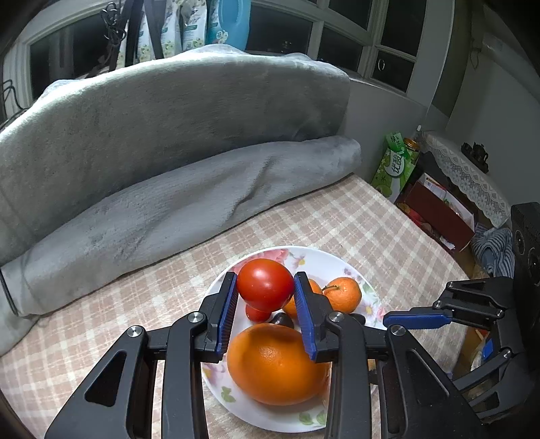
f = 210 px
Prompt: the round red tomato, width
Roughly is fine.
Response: 3 cm.

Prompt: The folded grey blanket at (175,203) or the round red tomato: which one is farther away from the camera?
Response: The folded grey blanket.

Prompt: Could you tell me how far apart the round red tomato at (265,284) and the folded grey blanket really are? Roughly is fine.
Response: 16 cm.

